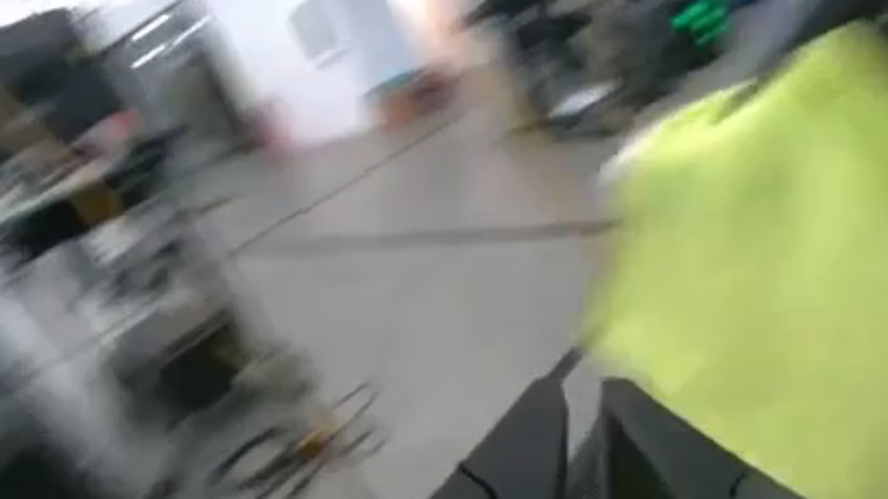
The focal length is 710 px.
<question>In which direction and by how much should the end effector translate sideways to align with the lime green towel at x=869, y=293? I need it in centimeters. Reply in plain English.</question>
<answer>Roughly 7.4 centimetres to the right for the lime green towel at x=869, y=293.</answer>
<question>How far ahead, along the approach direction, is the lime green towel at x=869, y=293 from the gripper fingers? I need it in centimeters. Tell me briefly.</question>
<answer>Approximately 6.3 centimetres.</answer>
